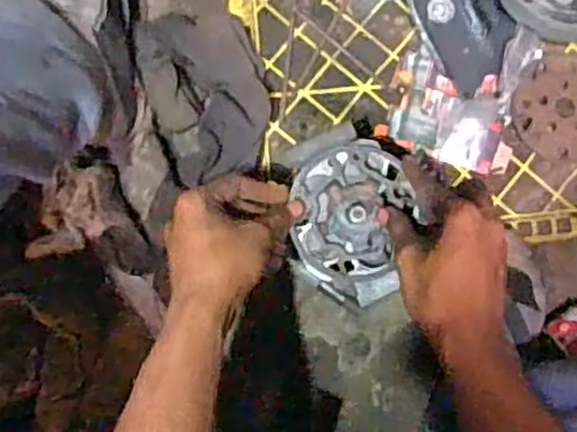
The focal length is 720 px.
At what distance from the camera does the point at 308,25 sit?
69.3 centimetres

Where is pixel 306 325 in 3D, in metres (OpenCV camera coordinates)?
(0.020, 0.103, 0.714)

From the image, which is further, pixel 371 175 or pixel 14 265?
pixel 14 265

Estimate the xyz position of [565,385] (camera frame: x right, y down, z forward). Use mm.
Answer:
(224, 136, 573)

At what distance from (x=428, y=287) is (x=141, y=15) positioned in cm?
39.8

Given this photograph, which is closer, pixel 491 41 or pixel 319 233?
pixel 319 233

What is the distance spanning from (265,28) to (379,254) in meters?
0.254

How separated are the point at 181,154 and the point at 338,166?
173 mm

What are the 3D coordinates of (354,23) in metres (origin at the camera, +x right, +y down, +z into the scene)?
(0.065, -0.190, 0.692)

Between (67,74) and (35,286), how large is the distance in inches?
8.35

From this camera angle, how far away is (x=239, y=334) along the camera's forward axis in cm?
71.5

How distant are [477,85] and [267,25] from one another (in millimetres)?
212

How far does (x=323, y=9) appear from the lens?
0.692 m

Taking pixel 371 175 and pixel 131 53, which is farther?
pixel 131 53

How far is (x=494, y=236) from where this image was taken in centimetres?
49.7

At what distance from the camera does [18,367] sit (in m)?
0.664

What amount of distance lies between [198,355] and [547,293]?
375 millimetres

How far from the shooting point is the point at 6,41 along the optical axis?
1.696 feet

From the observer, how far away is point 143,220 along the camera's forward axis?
2.202ft

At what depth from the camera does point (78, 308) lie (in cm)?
69.6

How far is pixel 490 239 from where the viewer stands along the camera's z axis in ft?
1.618
